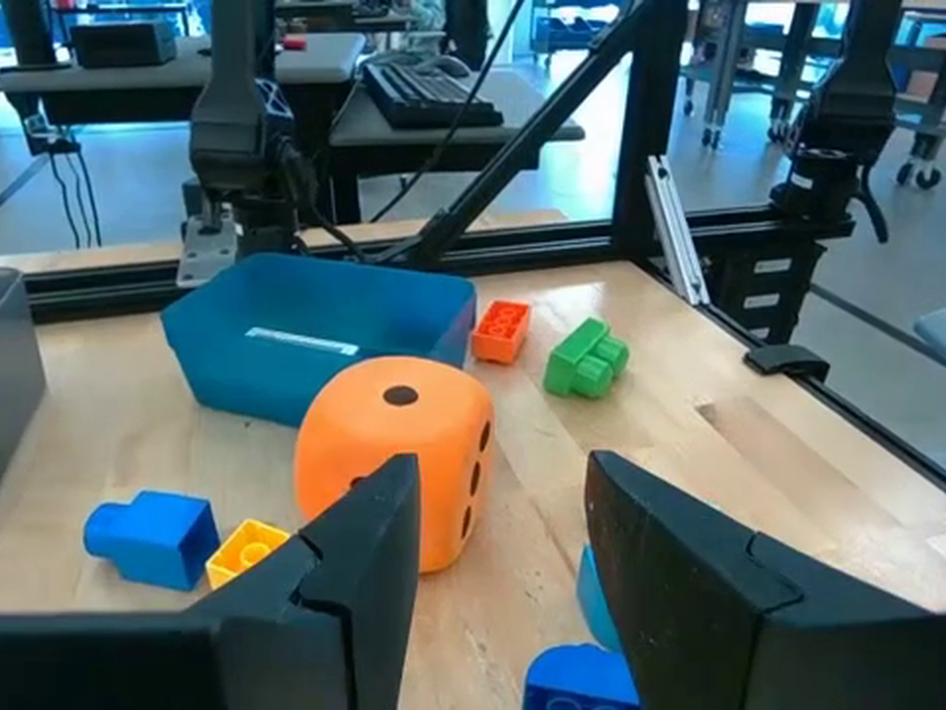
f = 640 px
1. How much up-down offset separates the blue block at column 154, row 533 from the TCP's approach line in the tool frame? (in cm) A rough figure will do. Leave out the unit. Use signs: + is up.
-12
2. How much left-right adjustment before the fingers are lined up with the blue block at column 154, row 533? (in cm) A rough figure will do. Leave out the unit. Use signs: + is left.
14
3. I'm aiming for the small green block at column 588, row 357: left or right from here?
right
4. What's the fingertip-to-target distance if the target is the orange block at column 497, row 342? (in cm) A rough figure will do. Leave out the unit.
37
5. How far does the hand need to go straight ahead to be even with the small green block at column 588, row 357? (in cm) A rough figure will do. Leave out the unit.
32
